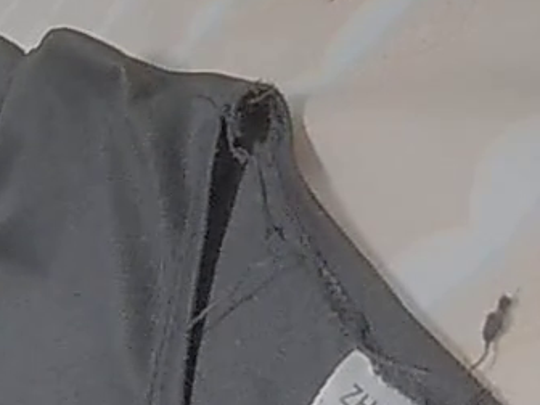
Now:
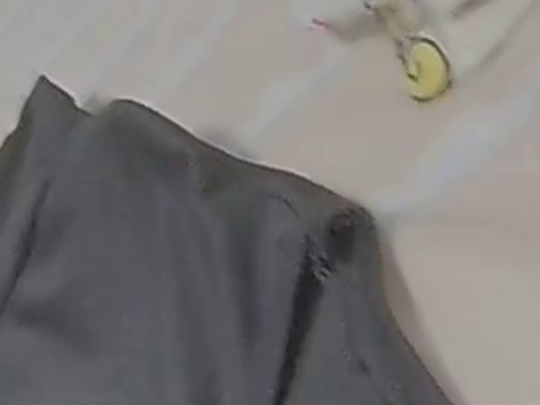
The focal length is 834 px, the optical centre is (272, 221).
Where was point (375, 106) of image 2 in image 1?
[290, 6]
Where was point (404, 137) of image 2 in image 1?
[315, 28]
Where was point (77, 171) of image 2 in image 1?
[21, 102]
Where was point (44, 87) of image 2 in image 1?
out of view
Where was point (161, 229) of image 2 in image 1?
[98, 141]
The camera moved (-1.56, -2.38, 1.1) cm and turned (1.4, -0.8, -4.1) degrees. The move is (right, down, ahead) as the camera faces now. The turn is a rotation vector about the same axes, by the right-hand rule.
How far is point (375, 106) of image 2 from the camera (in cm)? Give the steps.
Match in image 1: (290, 6)
Lens distortion: small
Corrected for the turn = (290, 6) rotated by (-1.4, 0.8, 4.1) degrees = (316, 30)
Parallax in y = 30 − 106 = -76 px
Pixels from centre = 30 − 221 = -191 px
Depth = (focal length × move down − pixels from centre × move ahead) / parallax = (834 × (-2.38) − (-191) × 1.1) / (-76) = (-1984.92 − (-210.1)) / (-76) = -1774.82 / (-76) = 23.4 cm
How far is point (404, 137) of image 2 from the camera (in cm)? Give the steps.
Match in image 1: (315, 28)
Lens distortion: small
Corrected for the turn = (315, 28) rotated by (-1.4, 0.8, 4.1) degrees = (339, 53)
Parallax in y = 53 − 137 = -84 px
Pixels from centre = 53 − 221 = -168 px
Depth = (focal length × move down − pixels from centre × move ahead) / parallax = (834 × (-2.38) − (-168) × 1.1) / (-84) = (-1984.92 − (-184.8)) / (-84) = -1800.12 / (-84) = 21.4 cm
